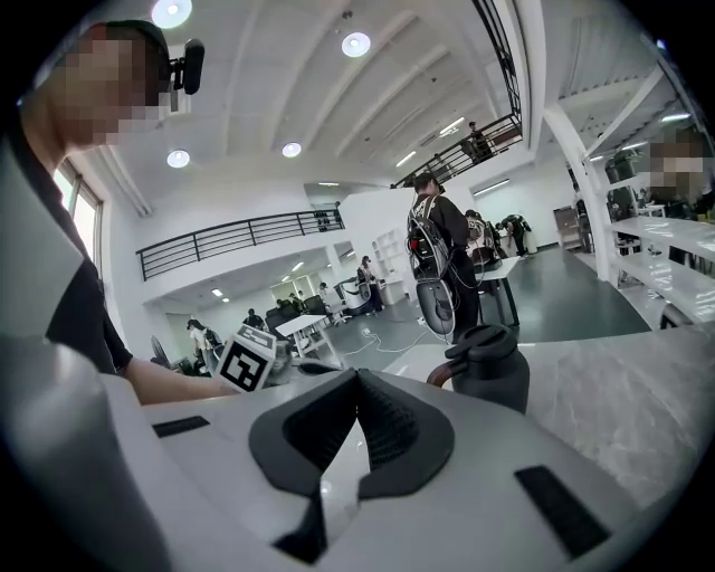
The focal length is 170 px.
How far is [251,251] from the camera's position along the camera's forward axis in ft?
12.341

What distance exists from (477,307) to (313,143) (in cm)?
681.1

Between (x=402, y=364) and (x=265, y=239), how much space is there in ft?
15.503

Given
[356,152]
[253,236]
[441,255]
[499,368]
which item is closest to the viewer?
[499,368]

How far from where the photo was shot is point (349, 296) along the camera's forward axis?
444.1 cm

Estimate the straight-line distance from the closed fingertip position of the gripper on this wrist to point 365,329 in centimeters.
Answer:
334.4

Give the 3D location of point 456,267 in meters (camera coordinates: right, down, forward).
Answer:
(0.656, -0.131, 1.043)

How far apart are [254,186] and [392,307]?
523.4 centimetres

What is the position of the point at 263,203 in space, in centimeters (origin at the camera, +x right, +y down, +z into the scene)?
(-275.3, -238.4, 416.5)

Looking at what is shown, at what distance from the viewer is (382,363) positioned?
1.893 meters

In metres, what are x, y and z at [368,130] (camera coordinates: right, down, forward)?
(0.315, -5.542, 4.675)

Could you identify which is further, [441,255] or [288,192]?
[288,192]

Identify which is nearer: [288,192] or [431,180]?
[431,180]

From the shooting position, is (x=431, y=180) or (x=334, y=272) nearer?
(x=431, y=180)

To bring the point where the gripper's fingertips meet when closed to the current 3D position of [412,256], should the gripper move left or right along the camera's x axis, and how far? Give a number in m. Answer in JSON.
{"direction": "right", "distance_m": 0.412}

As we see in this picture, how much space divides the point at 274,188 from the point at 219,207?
1.700m

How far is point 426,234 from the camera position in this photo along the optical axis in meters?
1.073

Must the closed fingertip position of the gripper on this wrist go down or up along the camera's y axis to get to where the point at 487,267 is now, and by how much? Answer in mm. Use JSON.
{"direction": "up", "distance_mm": 232}

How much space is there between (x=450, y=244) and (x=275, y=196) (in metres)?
5.192

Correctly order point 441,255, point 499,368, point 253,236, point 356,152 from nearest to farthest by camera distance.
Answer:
point 499,368, point 441,255, point 253,236, point 356,152

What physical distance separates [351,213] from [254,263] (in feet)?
10.468

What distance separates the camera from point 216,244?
11.133 feet

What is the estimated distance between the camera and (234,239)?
144.39 inches

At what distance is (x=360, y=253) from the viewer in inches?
205.49

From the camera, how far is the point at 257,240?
13.154ft

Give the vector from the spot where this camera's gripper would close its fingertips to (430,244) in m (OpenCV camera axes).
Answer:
(0.485, -0.340, 0.953)

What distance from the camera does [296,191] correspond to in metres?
4.795
